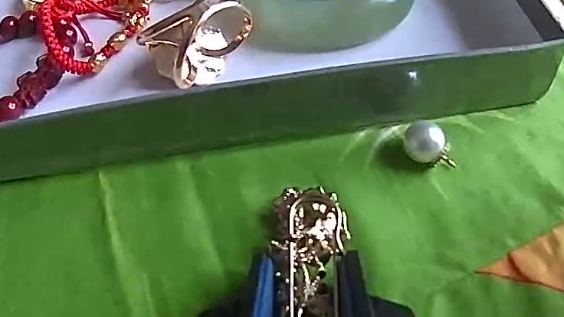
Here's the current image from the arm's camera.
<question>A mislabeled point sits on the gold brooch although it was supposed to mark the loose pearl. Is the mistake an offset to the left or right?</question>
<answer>left</answer>
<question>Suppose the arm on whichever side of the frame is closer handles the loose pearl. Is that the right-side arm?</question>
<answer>yes</answer>
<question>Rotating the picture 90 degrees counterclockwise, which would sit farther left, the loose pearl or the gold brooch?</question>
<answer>the loose pearl</answer>
